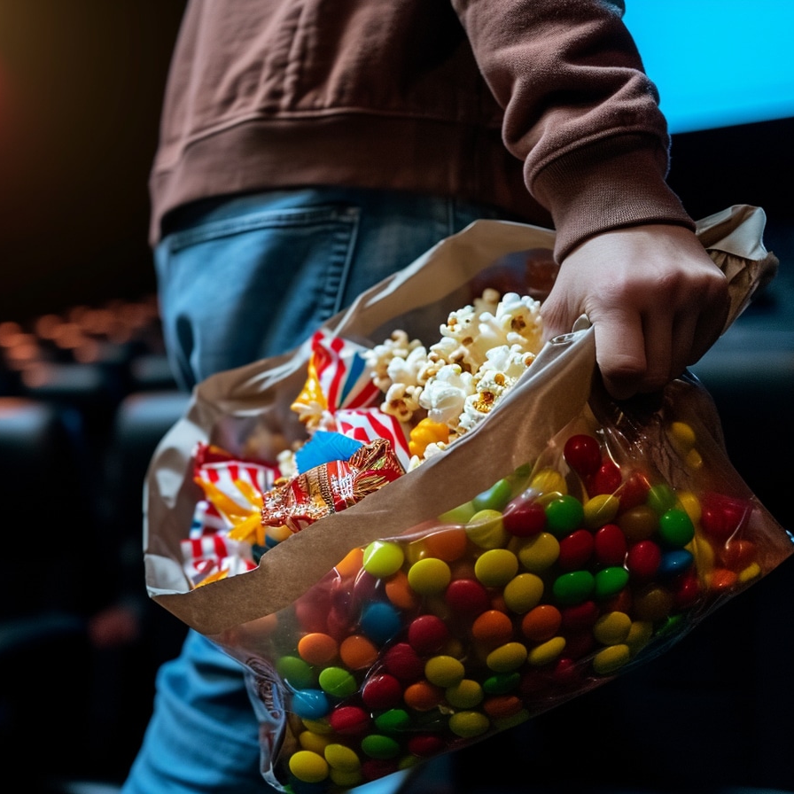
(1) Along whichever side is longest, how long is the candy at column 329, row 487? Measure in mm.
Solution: About 96 mm.
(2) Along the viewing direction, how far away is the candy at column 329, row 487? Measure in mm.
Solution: About 675 mm.
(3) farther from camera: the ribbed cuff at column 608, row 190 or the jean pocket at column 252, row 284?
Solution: The jean pocket.
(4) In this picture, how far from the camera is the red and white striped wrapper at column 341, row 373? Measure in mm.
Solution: About 754 mm.
